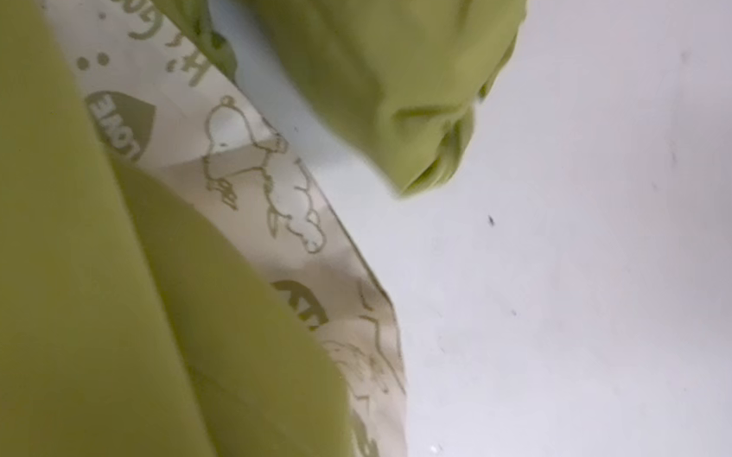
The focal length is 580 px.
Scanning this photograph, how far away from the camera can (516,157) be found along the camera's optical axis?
0.952ft

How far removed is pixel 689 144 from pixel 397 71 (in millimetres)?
187

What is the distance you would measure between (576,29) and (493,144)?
7.2 cm

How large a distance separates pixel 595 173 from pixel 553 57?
0.058 m

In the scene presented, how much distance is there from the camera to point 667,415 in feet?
0.957

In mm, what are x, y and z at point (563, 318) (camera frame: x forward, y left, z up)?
(287, -98, -43)

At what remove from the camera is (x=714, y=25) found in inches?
12.49

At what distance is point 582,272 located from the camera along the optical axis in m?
0.291

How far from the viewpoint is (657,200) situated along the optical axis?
0.302 metres

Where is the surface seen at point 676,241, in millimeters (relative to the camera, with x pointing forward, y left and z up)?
(302, -160, -8)

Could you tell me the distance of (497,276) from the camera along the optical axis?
0.927 feet

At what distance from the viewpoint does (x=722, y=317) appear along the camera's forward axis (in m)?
0.302

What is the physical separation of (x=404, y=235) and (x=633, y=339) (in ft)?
0.424

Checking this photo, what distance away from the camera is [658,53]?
1.017 ft

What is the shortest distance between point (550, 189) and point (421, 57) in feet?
0.388

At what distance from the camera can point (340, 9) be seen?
20.5 cm

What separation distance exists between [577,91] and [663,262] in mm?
93

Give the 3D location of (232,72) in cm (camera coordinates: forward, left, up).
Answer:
(26.5, 6.0, 6.4)
